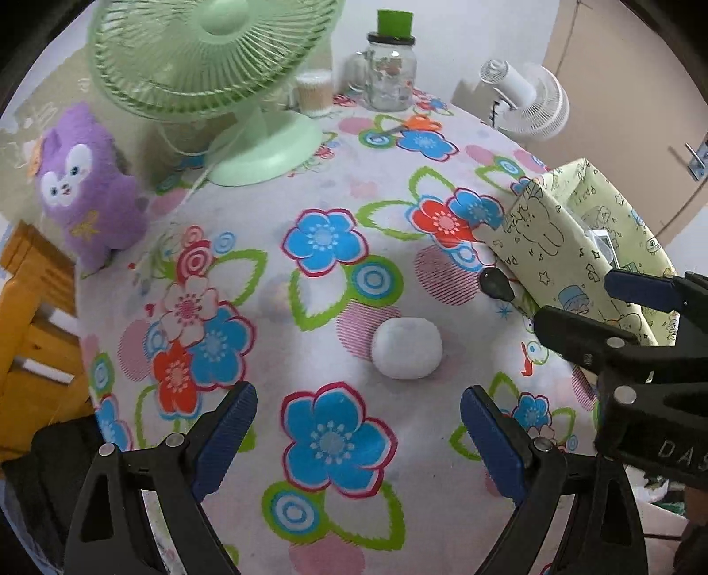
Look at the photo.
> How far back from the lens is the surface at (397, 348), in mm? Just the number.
193
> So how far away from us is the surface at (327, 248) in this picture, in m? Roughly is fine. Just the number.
0.25
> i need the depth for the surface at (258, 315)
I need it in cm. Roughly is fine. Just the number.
22
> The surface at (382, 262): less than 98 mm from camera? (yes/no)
no
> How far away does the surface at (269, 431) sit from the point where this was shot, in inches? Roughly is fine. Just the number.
7
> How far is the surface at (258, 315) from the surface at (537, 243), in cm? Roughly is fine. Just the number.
25
